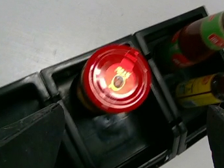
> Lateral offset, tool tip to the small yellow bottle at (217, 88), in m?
right: 0.095 meters
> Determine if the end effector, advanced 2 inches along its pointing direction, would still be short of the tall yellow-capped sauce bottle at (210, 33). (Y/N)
Y
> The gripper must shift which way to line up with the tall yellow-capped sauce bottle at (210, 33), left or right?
right
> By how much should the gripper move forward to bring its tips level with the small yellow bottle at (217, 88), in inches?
about 4.4 inches
